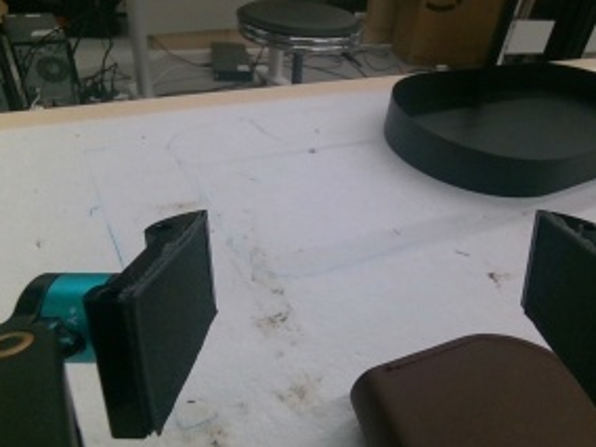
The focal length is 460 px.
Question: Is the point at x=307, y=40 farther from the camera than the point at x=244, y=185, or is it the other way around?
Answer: The point at x=307, y=40, by depth.

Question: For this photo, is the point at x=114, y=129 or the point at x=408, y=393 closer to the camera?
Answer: It's the point at x=408, y=393.

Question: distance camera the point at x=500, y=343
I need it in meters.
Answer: I'd say 0.167 m.

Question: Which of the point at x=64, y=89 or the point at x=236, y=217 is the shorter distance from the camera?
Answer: The point at x=236, y=217, I think.

